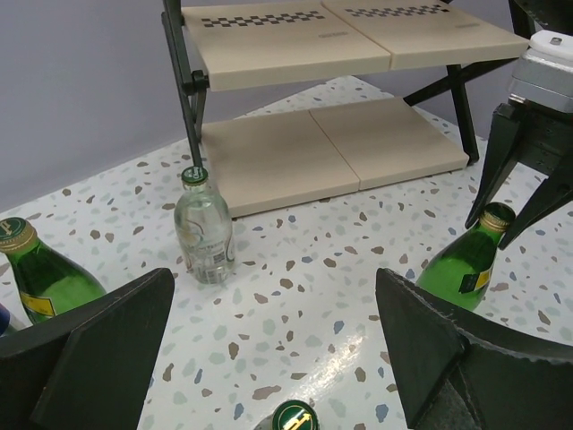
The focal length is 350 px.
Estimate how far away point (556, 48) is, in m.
0.20
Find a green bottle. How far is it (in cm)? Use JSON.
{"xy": [55, 286], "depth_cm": 31.2}
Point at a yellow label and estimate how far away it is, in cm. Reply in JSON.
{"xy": [40, 305], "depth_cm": 31.0}
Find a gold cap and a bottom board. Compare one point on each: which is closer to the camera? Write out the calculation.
Gold cap: at (19, 233), depth: about 27.6 cm
Bottom board: at (273, 161), depth: about 60.9 cm
Comparison: 27.6 < 60.9
Answer: gold cap
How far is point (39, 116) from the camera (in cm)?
52.6
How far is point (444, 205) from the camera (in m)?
0.59
